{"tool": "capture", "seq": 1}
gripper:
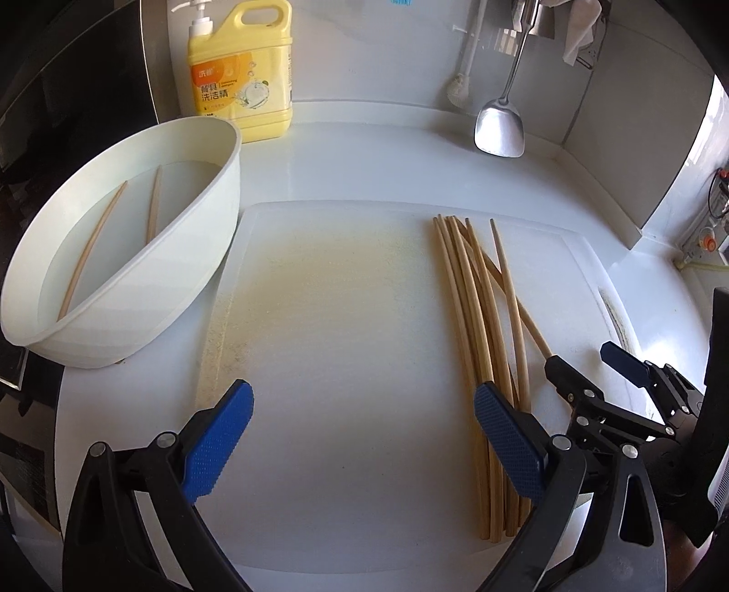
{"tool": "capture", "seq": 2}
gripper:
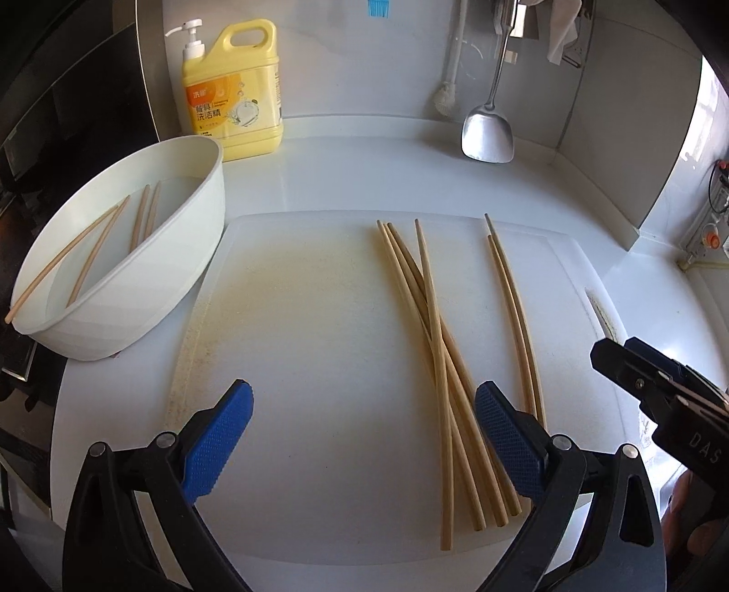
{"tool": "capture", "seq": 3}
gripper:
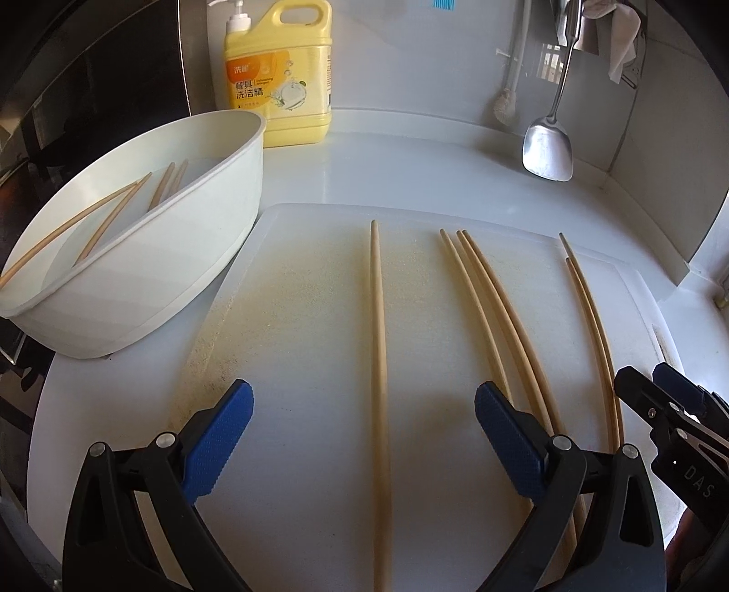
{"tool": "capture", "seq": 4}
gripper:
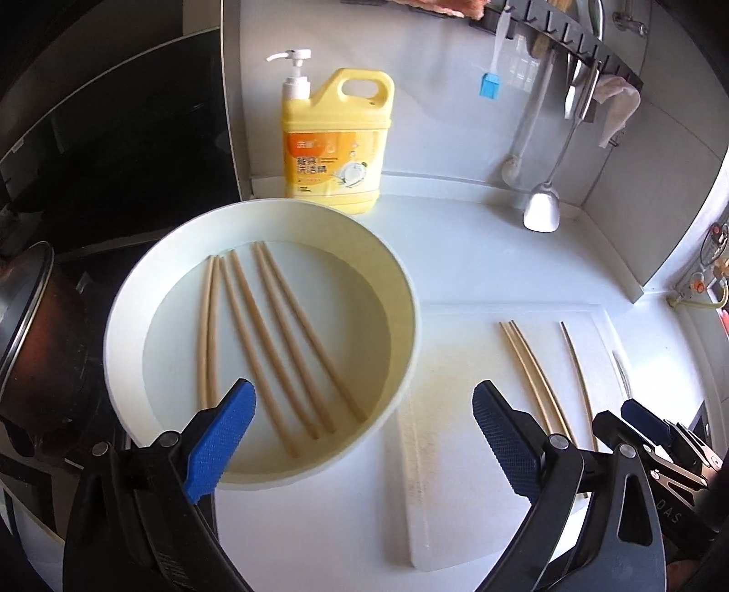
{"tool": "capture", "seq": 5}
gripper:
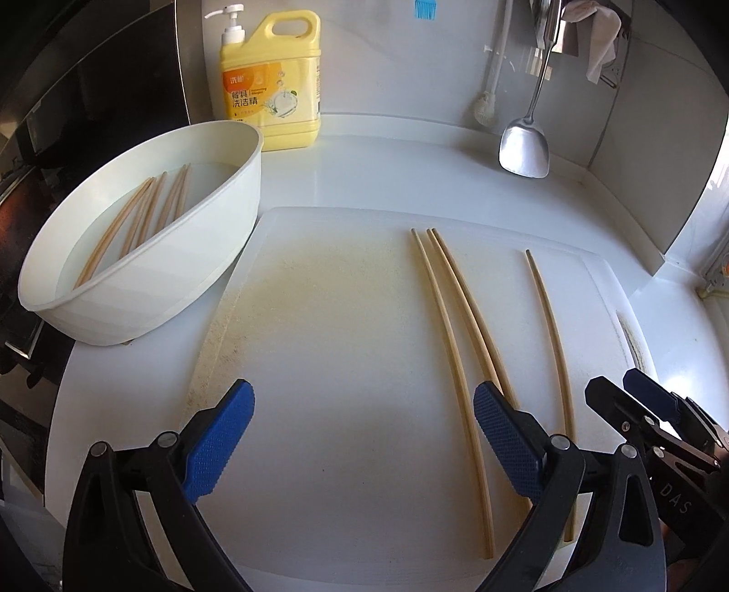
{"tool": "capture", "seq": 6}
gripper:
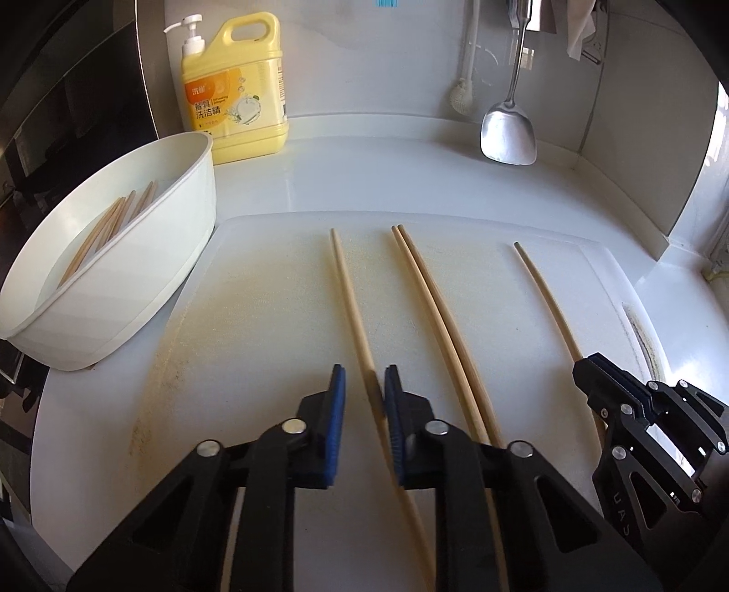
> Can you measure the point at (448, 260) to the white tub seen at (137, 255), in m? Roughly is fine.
0.20
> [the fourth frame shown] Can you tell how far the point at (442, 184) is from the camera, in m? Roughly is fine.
0.45
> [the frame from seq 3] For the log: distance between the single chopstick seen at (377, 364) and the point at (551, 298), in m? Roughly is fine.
0.13
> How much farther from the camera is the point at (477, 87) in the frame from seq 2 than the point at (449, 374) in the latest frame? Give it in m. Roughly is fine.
0.21
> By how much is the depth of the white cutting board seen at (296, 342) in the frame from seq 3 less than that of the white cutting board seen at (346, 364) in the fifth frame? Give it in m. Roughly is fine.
0.02
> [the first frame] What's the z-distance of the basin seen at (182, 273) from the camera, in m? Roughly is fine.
0.14
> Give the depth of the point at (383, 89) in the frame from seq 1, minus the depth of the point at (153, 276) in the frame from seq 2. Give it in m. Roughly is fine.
0.20
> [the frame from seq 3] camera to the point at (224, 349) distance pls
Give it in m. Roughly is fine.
0.13
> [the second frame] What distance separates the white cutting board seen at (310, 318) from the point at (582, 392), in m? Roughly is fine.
0.21
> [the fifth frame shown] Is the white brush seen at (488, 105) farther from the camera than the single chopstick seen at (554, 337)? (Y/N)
Y
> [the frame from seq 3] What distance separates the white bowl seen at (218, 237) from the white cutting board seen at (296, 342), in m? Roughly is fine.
0.08
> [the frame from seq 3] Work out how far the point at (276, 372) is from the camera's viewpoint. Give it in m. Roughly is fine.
0.12
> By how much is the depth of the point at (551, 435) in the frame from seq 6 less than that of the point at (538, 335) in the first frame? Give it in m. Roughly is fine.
0.07
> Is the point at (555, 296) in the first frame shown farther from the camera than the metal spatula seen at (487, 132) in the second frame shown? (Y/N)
N
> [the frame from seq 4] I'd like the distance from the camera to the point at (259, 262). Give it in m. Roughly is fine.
0.30
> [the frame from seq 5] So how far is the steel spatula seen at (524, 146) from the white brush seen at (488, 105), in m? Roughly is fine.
0.09
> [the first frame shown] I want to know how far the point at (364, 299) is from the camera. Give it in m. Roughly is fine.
0.18
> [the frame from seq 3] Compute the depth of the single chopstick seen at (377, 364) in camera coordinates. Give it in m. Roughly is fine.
0.13
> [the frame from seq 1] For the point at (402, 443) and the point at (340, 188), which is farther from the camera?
point at (340, 188)
